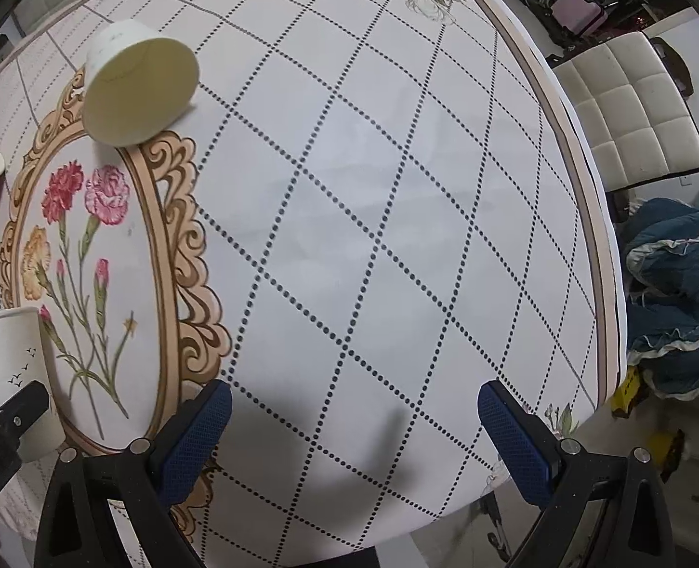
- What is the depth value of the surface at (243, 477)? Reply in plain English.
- The camera is separated from the surface at (243, 477) by 146 millimetres.
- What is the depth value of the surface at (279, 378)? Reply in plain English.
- The camera is separated from the surface at (279, 378) by 153 millimetres.
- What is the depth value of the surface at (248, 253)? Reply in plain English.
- The camera is separated from the surface at (248, 253) by 152 millimetres.
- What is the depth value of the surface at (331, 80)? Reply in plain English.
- The camera is separated from the surface at (331, 80) by 163 millimetres.
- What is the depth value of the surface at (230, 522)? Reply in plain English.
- The camera is separated from the surface at (230, 522) by 142 millimetres.
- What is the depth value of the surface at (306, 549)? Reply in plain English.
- The camera is separated from the surface at (306, 549) by 151 millimetres.
